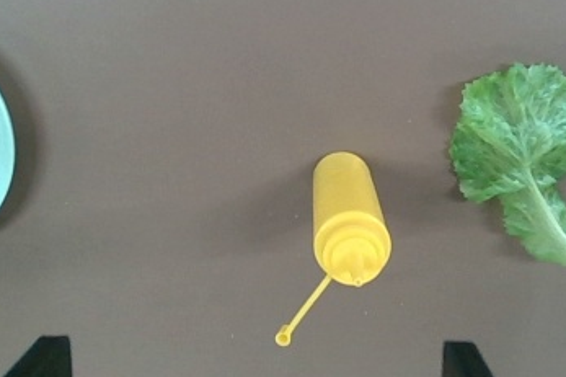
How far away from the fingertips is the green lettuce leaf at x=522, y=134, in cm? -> Roughly 38 centimetres
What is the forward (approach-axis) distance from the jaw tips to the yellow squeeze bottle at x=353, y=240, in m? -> Roughly 0.21 metres
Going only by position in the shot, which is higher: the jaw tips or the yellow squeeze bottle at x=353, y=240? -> The yellow squeeze bottle at x=353, y=240
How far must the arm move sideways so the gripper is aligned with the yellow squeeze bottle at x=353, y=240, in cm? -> Right by 4 centimetres
